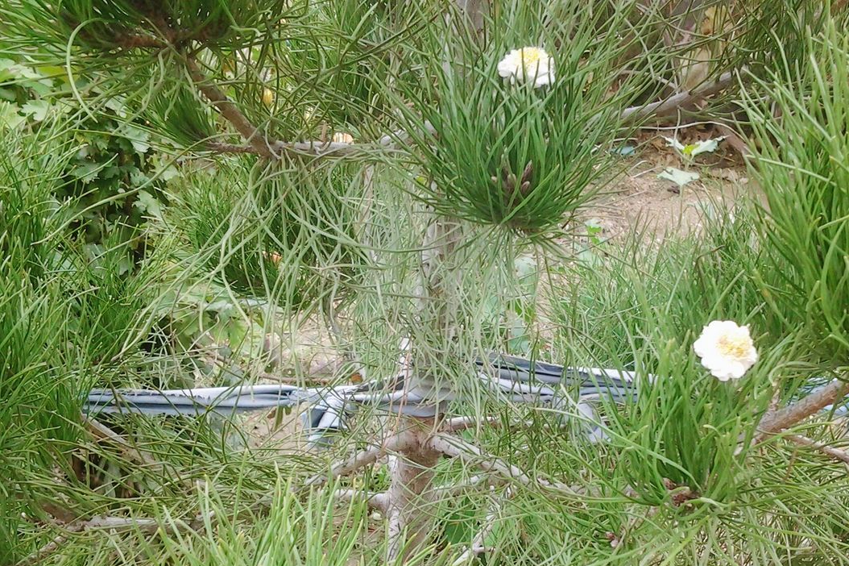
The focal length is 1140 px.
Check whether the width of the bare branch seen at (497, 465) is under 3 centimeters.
Yep
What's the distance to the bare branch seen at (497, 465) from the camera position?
101.8 centimeters
